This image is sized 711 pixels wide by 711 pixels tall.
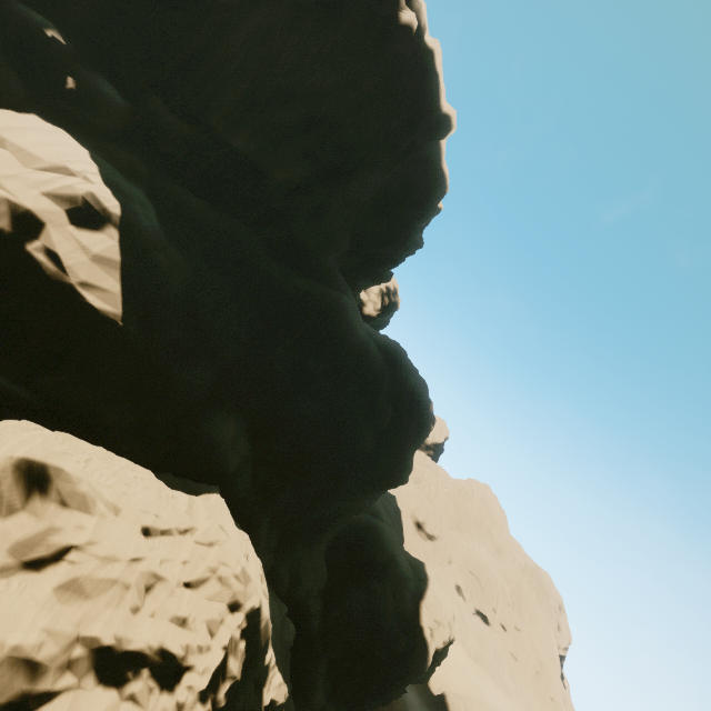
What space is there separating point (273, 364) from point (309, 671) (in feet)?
76.7

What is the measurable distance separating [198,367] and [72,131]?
529 inches

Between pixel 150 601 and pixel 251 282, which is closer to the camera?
pixel 150 601

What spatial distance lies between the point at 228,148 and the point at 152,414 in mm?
19962

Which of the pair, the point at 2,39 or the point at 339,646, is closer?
the point at 2,39

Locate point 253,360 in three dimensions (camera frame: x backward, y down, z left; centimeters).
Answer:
(-2614, 37, 747)

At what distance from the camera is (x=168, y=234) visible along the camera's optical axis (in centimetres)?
2086

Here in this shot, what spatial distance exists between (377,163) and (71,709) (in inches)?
1293

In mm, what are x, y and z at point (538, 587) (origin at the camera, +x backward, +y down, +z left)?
(-67625, 44062, -34763)

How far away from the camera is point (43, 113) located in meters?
17.0

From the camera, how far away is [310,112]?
2533cm

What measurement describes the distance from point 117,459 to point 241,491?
9.77m

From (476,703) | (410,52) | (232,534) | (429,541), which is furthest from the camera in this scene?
(429,541)

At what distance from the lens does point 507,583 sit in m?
66.4

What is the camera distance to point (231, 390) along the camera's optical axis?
24297 millimetres

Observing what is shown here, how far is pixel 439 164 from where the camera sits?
36.2m

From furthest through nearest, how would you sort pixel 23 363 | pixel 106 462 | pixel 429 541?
pixel 429 541 → pixel 23 363 → pixel 106 462

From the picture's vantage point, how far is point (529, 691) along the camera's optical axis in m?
53.7

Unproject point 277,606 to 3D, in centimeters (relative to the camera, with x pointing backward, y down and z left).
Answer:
(-2206, 1555, 486)

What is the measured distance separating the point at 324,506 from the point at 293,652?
1119cm

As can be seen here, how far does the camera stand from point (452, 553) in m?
69.1

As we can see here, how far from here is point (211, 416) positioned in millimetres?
22062

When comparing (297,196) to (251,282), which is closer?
(251,282)
